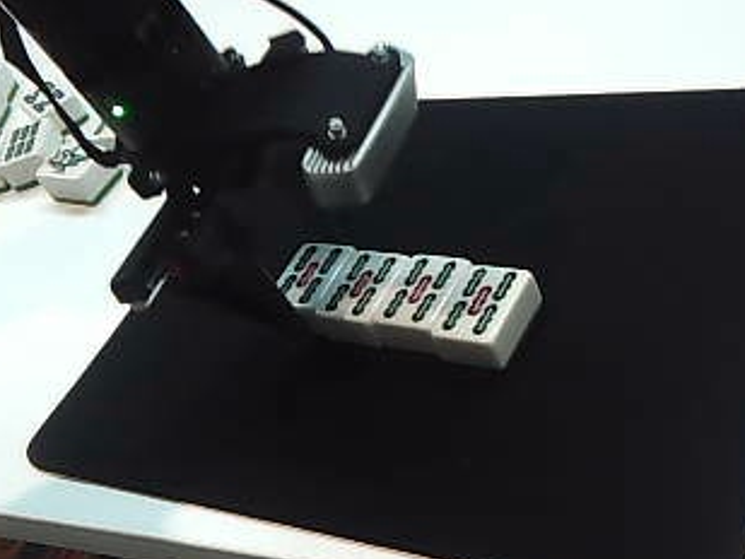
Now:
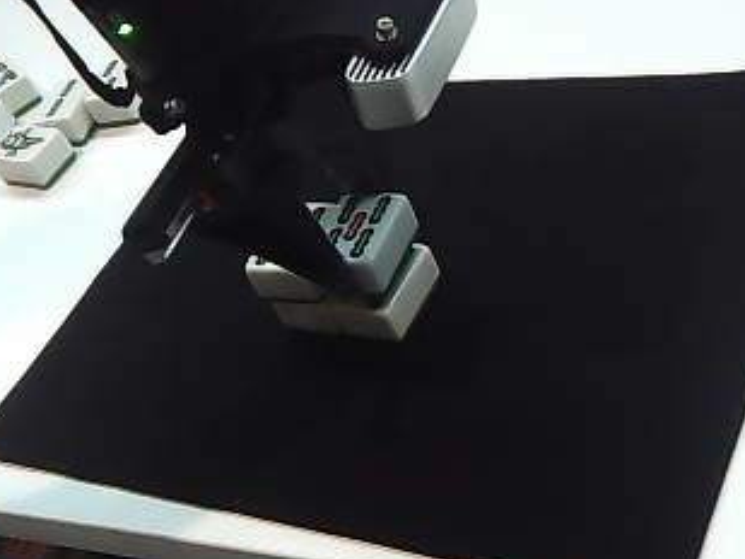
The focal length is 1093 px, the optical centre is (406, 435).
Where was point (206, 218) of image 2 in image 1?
moved
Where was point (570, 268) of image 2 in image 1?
[611, 282]
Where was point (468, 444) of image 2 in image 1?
[510, 457]
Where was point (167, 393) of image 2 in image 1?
[212, 406]
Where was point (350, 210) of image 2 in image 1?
moved
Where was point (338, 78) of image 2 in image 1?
moved
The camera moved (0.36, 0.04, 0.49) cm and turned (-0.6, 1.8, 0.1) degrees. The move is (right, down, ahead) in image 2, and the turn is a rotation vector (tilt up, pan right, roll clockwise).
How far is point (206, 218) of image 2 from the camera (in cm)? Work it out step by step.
Same point in image 1: it moved, so can't triangulate
Estimated depth: about 42.3 cm
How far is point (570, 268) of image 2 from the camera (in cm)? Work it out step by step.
Same point in image 1: (611, 282)
Lens distortion: small
Corrected for the turn = (611, 282) rotated by (0.6, -1.8, -0.1) degrees = (576, 271)
Parallax in x = 576 - 570 = 6 px, too small to triangulate
Estimated depth: about 48.6 cm
